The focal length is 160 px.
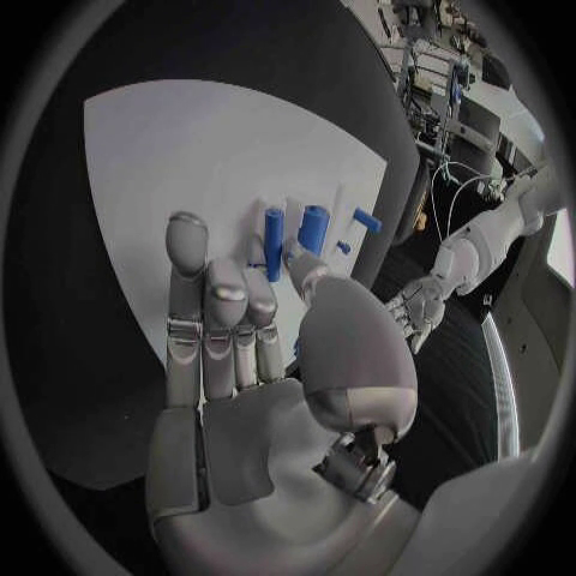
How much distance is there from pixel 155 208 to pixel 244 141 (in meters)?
0.067

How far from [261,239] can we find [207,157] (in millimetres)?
74

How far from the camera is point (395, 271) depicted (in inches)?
69.51

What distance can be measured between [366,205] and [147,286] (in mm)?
317

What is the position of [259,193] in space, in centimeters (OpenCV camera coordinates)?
(-1.9, -6.0, 11.9)

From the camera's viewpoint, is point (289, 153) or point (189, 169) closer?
point (189, 169)

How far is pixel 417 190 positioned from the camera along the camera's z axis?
91.2cm

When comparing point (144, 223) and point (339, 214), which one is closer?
point (144, 223)

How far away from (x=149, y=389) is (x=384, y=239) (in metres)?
0.636

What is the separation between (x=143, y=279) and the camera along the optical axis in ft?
0.286

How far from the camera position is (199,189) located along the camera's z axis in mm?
89

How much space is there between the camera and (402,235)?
1.096 metres

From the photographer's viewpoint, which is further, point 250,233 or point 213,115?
point 250,233

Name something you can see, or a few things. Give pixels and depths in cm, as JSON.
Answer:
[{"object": "blue cylinder", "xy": [274, 244], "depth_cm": 13.1}]

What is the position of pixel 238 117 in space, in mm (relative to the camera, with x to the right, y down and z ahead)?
(-29, -88, 79)

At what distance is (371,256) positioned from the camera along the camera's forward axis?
1.450 feet

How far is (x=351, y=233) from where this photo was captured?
0.261 metres

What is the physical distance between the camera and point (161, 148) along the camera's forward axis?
61mm
